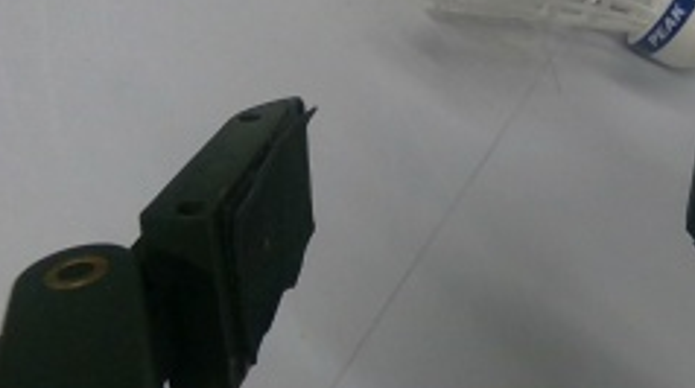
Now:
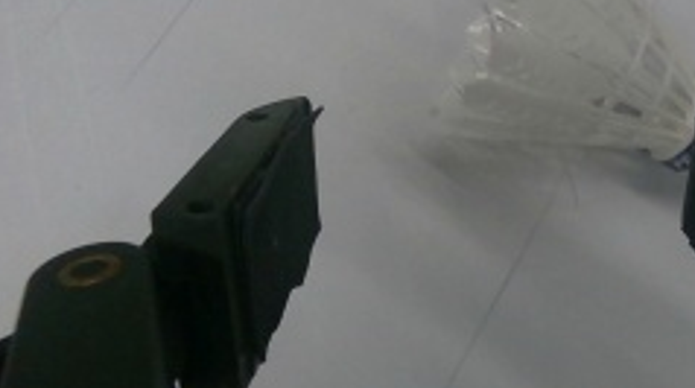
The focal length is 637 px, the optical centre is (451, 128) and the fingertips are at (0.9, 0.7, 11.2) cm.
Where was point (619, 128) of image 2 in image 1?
[593, 15]
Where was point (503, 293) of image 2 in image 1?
[487, 162]
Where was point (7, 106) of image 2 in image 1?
out of view
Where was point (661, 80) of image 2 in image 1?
out of view
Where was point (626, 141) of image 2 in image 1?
[599, 27]
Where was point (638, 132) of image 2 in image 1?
[609, 18]
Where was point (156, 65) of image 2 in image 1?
out of view
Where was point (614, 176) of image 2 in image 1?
[592, 65]
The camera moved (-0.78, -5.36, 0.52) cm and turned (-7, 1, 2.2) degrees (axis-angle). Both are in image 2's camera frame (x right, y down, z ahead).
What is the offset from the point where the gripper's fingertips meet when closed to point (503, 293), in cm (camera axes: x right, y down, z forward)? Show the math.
Match in image 1: (487, 162)
Lens distortion: small
With the camera's turn undone = (487, 162) rotated by (7, -1, -2.2) degrees = (476, 83)
Disparity in y = 83 − 293 = -210 px
Pixels from centre = 83 − 128 = -45 px
Depth = (focal length × move down − pixels from centre × move ahead) / disparity = (637 × (-5.36) − (-45) × 0.52) / (-210) = (-3414.32 − (-23.4)) / (-210) = -3390.92 / (-210) = 16.1 cm
Right of the camera = (x − centre x) × depth / focal length = (503 − 451) × 16.1 / 637 = 1.3 cm
Down from the camera = (y − centre y) × depth / focal length = (293 − 128) × 16.1 / 637 = 4.2 cm
From the fingertips = (right, down, depth) − fingertips = (1.3, 4.2, 16.1) − (0.9, 0.7, 11.2) = (0.4, 3.5, 4.9) cm
Would the fingertips close on that exact spot? no
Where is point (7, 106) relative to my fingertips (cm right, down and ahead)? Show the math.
Match in image 1: out of view, so can't triangulate
Depth by eye ≈ 17.7 cm
Right of the camera ≈ -12.5 cm
Down from the camera ≈ -0.6 cm
From the fingertips = (right, down, depth) − fingertips = (-12.5, -0.6, 17.7) − (0.9, 0.7, 11.2) = (-13.4, -1.3, 6.5) cm
Would the fingertips close on that exact spot? no
